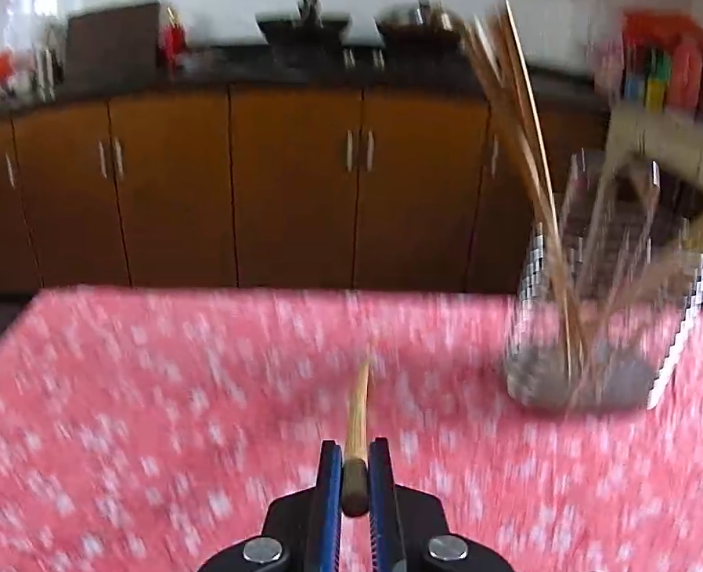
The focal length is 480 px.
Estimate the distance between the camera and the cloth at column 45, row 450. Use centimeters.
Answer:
It's 25.5 cm away.
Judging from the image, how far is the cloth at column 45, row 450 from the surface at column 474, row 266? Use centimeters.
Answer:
Best guess: 147.9 cm.
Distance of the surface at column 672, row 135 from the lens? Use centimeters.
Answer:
Looks like 98.7 cm.
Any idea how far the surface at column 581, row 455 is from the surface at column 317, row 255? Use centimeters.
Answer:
Looks like 129.9 cm.
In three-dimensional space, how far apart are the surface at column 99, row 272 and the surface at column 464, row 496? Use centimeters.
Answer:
That's roughly 157.3 cm.
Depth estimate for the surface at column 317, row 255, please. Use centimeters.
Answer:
153.8 cm, roughly.
